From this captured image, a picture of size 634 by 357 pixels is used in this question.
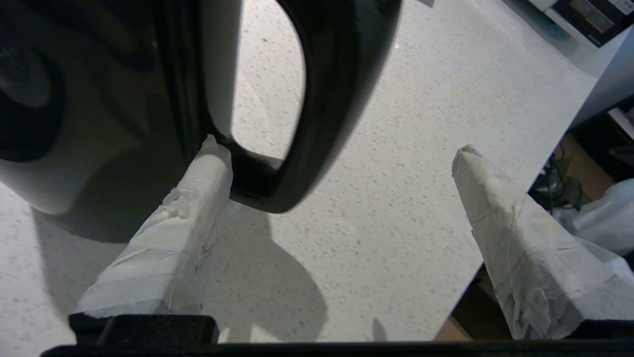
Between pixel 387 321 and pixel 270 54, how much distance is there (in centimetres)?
24.9

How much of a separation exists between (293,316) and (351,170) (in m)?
0.120

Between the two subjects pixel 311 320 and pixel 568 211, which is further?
pixel 568 211

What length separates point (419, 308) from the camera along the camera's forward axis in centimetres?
23.5

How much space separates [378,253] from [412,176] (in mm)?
80

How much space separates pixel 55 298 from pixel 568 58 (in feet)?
2.305

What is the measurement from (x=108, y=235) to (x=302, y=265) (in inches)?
4.78

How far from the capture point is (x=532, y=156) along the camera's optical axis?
381 millimetres

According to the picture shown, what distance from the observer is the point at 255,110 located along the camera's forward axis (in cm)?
26.9

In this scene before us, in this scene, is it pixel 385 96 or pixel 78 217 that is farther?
pixel 385 96

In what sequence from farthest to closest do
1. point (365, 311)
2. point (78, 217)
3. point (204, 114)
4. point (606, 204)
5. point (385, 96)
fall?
point (606, 204), point (385, 96), point (365, 311), point (78, 217), point (204, 114)

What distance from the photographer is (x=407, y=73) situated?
13.74 inches

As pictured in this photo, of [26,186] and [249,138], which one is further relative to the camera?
[249,138]

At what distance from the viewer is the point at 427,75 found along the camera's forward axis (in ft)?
1.184

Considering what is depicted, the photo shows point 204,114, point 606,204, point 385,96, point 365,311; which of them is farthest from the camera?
point 606,204

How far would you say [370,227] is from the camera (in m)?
0.250

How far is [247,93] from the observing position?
27.4 cm

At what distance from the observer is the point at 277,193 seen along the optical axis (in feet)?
0.465

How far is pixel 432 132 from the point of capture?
32.2 centimetres

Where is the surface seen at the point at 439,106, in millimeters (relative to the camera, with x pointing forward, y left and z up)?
(344, -129, 78)

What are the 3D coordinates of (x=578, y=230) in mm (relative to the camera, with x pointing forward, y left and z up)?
(1145, -939, -188)

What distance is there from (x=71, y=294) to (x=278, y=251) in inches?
4.77

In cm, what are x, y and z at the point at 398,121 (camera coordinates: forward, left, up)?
(30.8, -7.6, 5.5)
